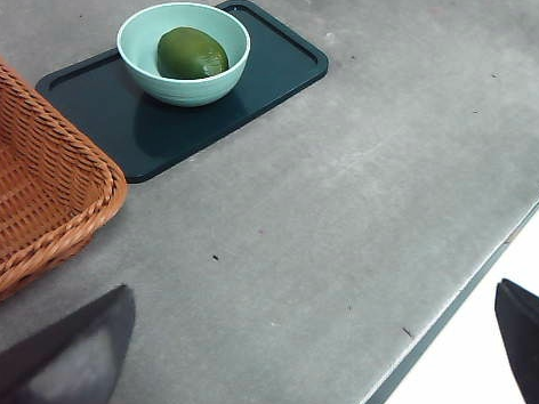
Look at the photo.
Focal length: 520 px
### Measure the gap from the fingertips to the wicker basket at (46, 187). Roughly is fine.
37 centimeters

